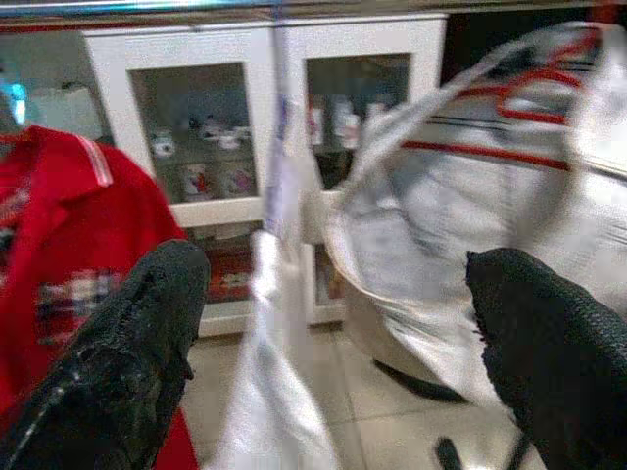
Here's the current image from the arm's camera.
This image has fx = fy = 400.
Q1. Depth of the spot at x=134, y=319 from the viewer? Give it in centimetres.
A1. That's 6.7 centimetres.

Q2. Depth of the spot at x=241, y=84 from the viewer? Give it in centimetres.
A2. That's 86.9 centimetres.

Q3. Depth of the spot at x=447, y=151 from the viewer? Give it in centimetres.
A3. That's 40.9 centimetres.

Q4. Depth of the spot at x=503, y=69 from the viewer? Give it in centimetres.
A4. That's 34.1 centimetres.

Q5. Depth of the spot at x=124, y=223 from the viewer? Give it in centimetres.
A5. That's 44.8 centimetres.

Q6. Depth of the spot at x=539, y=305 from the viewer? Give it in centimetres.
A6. That's 7.7 centimetres.

